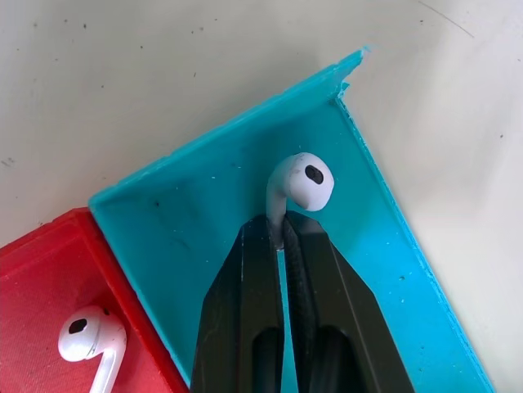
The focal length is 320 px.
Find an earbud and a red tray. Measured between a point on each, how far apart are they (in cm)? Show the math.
Earbud: pixel (93, 332), depth ≈ 9.4 cm
Red tray: pixel (60, 269), depth ≈ 11.0 cm
Offset in the image plane ≈ 2.4 cm
Depth offset = 11.0 − 9.4 = 1.6 cm
Straight-line distance = √(offset in the image plane² + depth offset²) = √(2.4² + 1.6²) = 2.9 cm
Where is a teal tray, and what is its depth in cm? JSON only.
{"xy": [172, 219], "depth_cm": 10.9}
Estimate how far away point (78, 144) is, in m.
0.11
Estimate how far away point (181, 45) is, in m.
0.11
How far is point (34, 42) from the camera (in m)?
0.11
